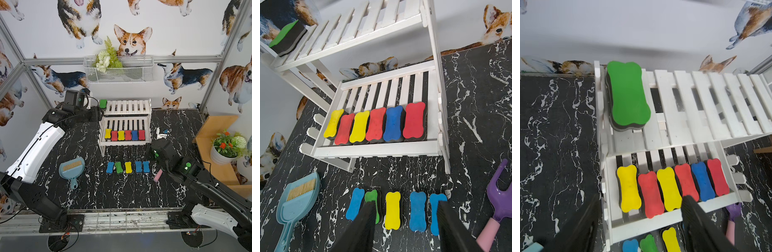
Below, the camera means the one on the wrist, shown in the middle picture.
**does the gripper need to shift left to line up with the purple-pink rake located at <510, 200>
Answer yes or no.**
No

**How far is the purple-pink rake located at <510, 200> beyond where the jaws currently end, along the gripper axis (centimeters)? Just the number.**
12.1

